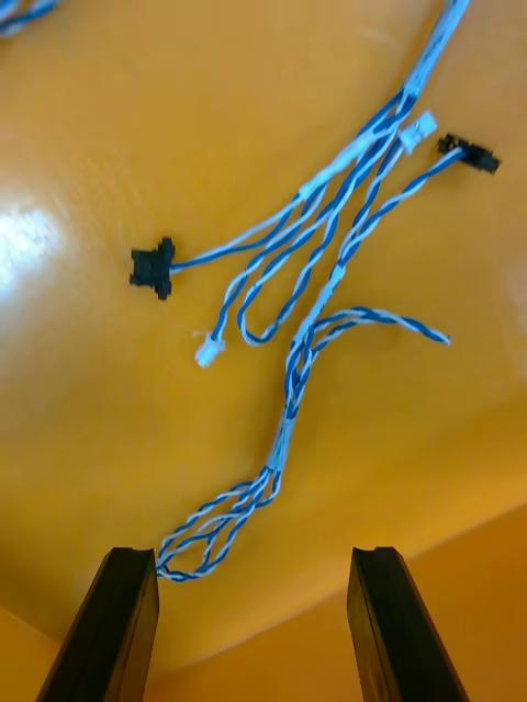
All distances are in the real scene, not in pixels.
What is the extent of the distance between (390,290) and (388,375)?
0.027m

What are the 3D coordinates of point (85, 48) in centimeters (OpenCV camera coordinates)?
(-3.6, -6.5, 9.2)

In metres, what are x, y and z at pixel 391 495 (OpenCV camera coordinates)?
(0.048, 0.051, 0.151)

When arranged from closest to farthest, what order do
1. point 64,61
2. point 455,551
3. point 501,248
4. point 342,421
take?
point 64,61
point 501,248
point 342,421
point 455,551

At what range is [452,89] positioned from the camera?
0.323 feet

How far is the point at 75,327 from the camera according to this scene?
0.393 ft

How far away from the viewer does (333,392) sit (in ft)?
0.433

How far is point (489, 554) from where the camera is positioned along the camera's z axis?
0.153 metres

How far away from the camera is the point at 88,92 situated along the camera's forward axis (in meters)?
0.096

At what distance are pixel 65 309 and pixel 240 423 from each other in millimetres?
61

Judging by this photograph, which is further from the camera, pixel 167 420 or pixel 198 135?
pixel 167 420

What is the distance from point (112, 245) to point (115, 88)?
3.5 centimetres

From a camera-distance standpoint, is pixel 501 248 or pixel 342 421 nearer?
pixel 501 248

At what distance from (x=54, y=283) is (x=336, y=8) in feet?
0.303

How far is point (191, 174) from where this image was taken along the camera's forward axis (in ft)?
0.341

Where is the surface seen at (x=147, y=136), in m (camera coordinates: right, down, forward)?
(-0.025, -0.050, 0.100)

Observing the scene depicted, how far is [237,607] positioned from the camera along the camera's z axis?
0.573 feet

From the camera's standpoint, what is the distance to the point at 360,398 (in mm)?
133

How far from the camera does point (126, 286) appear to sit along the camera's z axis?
0.378ft

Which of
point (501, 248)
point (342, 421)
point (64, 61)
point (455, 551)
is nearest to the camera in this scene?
point (64, 61)

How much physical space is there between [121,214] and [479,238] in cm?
9.3

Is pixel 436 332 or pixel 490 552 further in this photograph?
pixel 490 552

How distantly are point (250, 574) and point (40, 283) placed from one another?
0.424ft
